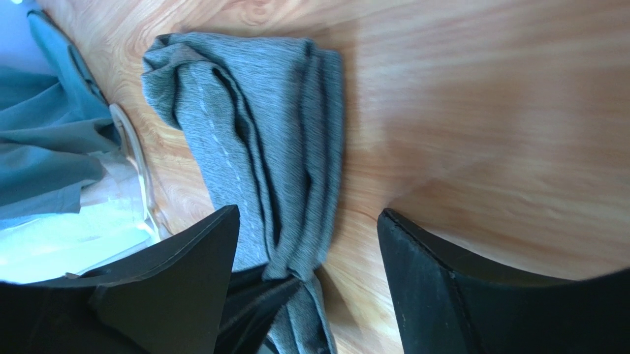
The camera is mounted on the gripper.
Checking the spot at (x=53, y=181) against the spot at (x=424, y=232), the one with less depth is the spot at (x=424, y=232).
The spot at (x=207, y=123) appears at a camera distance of 201 millimeters.
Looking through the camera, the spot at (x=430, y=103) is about 110 millimeters away.
